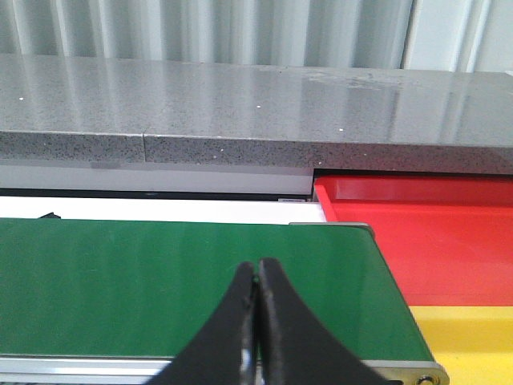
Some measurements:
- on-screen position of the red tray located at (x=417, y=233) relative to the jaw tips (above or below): above
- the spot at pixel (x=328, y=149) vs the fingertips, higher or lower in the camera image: higher
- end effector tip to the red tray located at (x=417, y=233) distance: 0.412 meters
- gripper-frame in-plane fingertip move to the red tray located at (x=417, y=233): right by 0.191 meters, down by 0.154 meters
